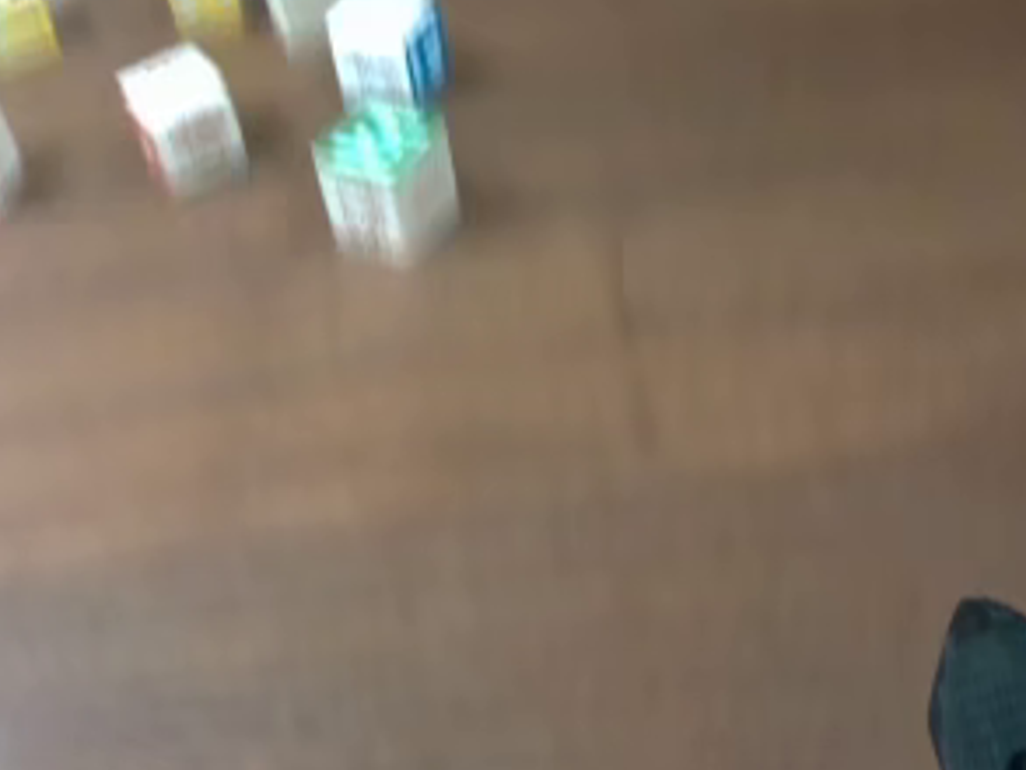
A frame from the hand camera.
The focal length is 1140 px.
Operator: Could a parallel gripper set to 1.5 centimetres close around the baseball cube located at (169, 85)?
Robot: No
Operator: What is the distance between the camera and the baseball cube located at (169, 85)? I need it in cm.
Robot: About 39.2 centimetres
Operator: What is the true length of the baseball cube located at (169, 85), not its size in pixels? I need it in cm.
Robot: About 5.1 centimetres
